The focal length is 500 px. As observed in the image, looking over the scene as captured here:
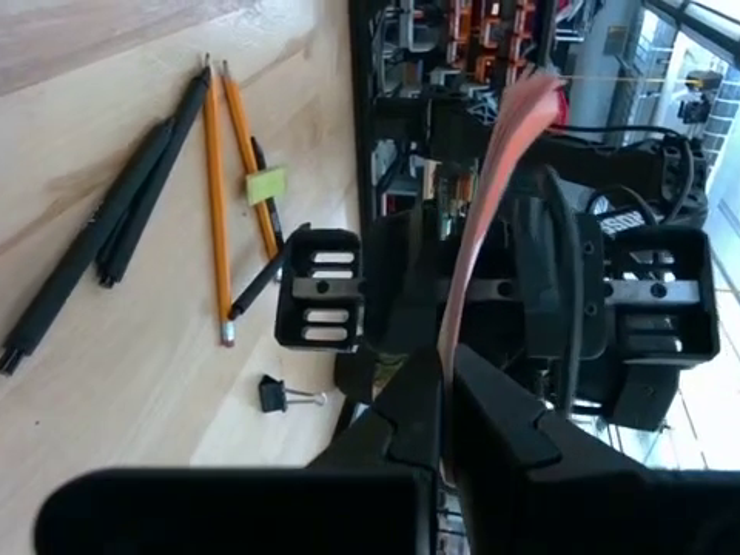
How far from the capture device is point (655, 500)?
0.034 metres

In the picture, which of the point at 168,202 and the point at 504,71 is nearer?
the point at 168,202

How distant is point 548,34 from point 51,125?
84.96 inches

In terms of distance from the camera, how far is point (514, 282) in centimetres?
20.7

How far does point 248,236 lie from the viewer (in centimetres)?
37.5

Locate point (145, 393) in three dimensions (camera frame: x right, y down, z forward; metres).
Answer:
(-0.121, 0.063, 0.273)

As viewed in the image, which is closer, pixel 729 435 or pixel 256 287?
pixel 256 287

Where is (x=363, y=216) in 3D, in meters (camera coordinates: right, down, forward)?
(-0.009, -0.087, 0.718)

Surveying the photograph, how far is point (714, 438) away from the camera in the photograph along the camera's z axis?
11.145 feet

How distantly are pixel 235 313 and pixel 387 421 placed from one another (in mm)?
289

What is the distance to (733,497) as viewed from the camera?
1.32 inches

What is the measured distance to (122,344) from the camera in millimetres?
251

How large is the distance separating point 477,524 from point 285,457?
18.51 inches

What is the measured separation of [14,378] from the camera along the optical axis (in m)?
0.193

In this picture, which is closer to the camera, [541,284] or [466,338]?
[541,284]

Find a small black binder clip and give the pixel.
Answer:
[287,396]

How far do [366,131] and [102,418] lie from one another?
1.635ft

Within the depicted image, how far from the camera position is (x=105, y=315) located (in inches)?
9.38
